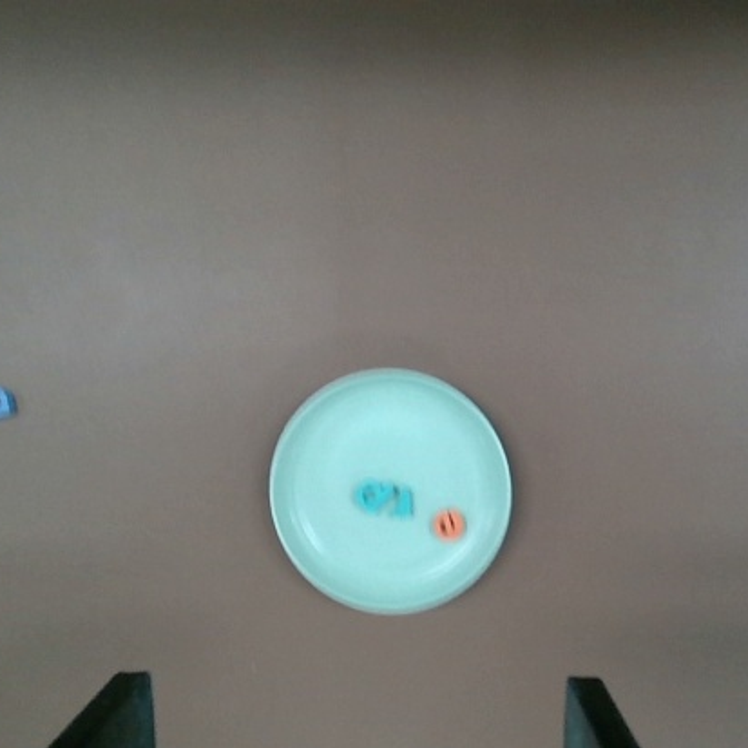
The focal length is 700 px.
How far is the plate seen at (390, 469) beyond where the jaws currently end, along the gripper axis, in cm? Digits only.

43.0

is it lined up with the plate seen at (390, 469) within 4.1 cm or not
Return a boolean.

true

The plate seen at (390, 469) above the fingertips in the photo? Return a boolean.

true

